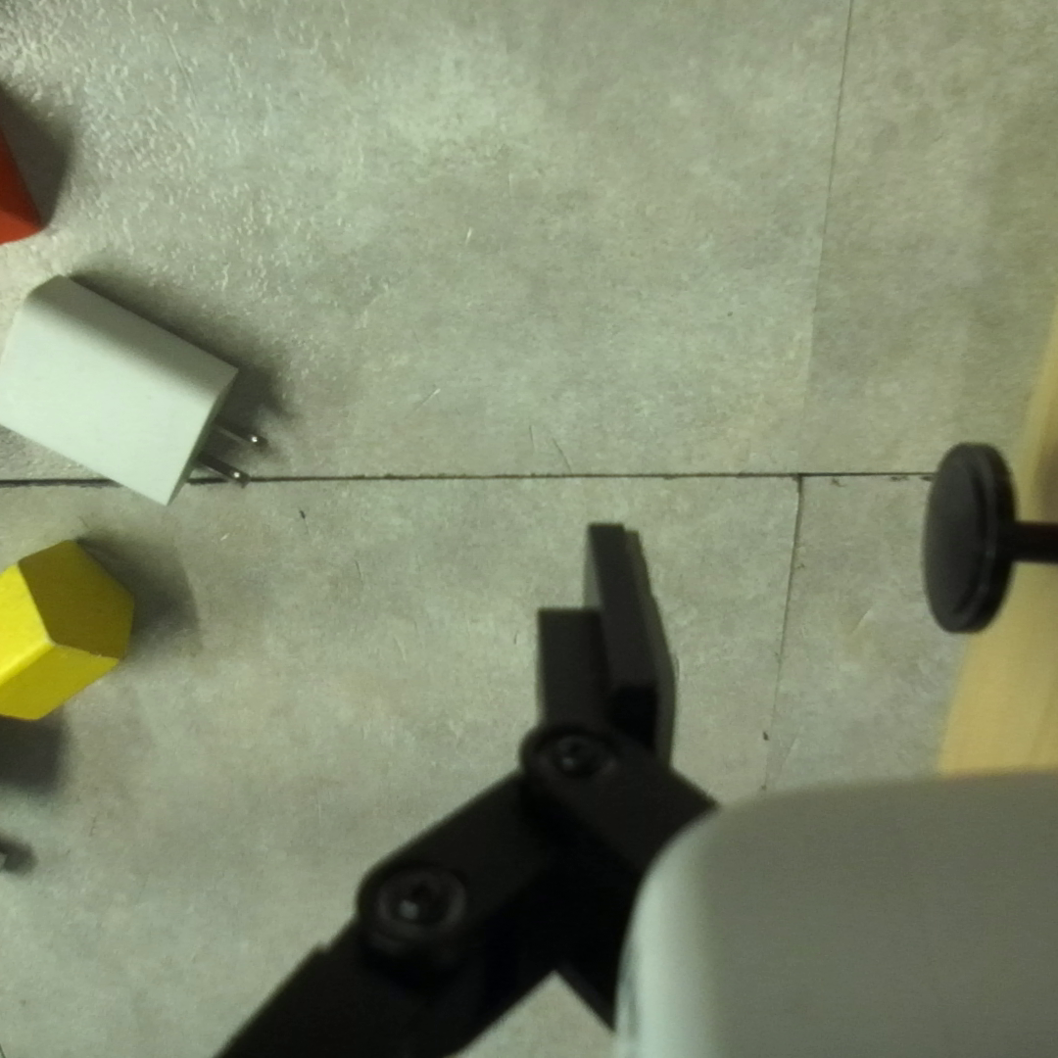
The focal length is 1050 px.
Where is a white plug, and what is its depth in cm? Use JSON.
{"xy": [107, 383], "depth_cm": 26.7}
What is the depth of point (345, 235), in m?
0.270
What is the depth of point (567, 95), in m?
0.252
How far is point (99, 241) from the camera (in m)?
0.275
